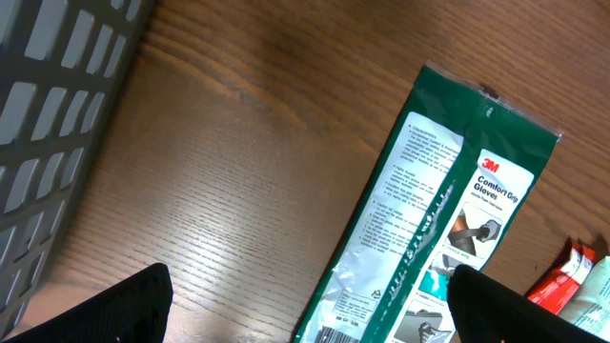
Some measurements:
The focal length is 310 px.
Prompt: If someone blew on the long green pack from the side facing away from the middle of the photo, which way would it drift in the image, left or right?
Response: Left

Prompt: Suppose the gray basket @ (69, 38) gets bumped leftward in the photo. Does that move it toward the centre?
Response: No

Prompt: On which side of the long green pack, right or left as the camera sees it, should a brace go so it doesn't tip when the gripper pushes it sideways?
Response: Right

